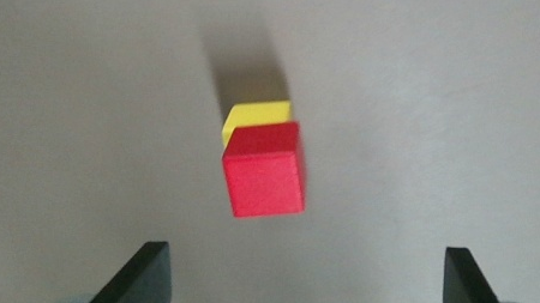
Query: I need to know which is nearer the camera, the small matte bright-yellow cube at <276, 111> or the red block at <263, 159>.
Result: the red block
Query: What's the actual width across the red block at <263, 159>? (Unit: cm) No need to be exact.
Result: approx. 5 centimetres
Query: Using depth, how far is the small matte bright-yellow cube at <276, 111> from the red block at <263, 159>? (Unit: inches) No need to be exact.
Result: approx. 3 inches
